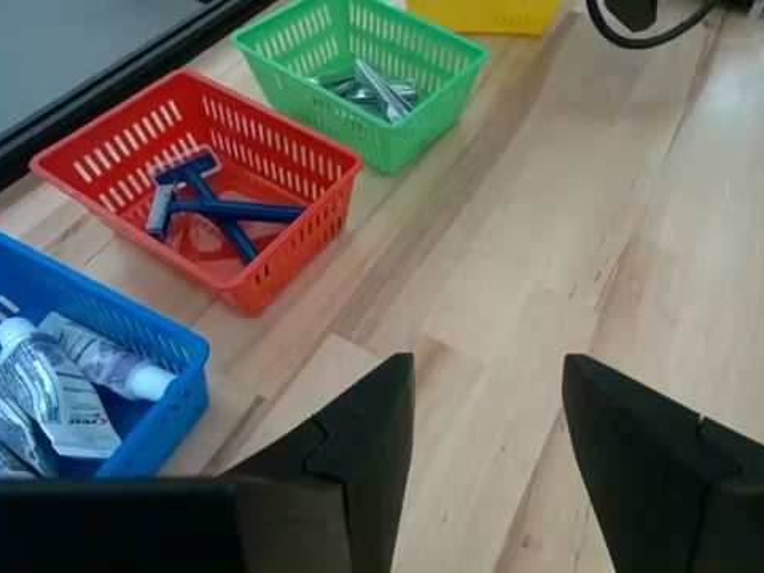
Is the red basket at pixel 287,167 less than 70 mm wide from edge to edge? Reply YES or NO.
NO.

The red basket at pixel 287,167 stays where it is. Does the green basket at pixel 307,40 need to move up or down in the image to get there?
Down.

